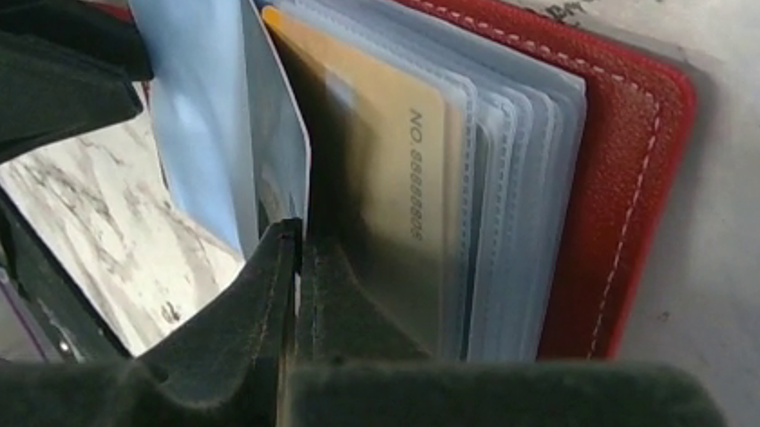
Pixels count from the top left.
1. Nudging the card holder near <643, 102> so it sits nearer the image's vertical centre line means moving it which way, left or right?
left
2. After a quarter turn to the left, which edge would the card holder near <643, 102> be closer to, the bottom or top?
top
